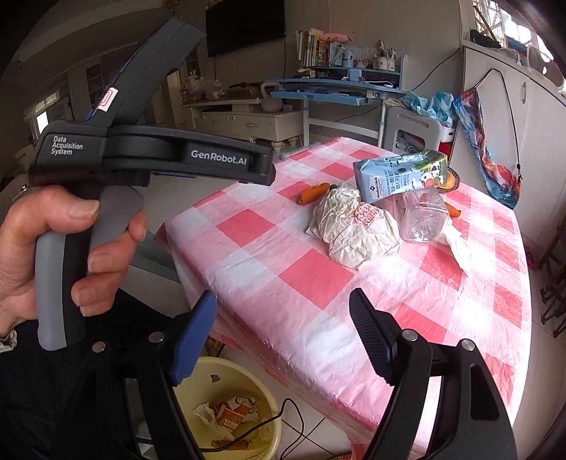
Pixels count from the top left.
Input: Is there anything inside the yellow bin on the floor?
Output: Yes, there is some rubbish.
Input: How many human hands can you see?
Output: You can see one human hand.
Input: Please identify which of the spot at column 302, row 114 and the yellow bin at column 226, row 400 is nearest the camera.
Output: the yellow bin at column 226, row 400
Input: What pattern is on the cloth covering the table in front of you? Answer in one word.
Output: Checkered
